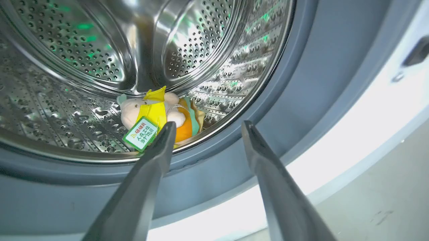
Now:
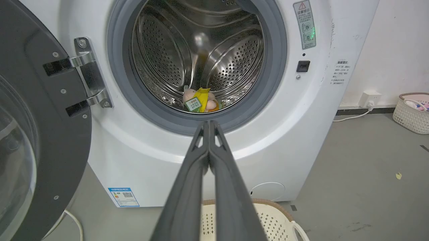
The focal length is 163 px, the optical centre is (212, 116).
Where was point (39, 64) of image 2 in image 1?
out of view
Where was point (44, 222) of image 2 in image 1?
out of view
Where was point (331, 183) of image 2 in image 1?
hidden
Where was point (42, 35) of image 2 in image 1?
out of view
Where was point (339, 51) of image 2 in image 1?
out of view
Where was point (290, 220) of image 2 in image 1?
out of view
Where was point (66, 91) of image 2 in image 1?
out of view
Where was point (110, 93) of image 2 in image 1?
out of view
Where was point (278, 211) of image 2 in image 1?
out of view
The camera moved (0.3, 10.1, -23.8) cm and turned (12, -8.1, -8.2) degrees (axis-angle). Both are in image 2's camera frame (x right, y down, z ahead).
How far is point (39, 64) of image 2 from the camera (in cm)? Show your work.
Match in image 1: out of view, so can't triangulate
Depth ≈ 22.5 cm
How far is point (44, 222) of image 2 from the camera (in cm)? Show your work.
Match in image 1: out of view, so can't triangulate
Depth ≈ 26.9 cm
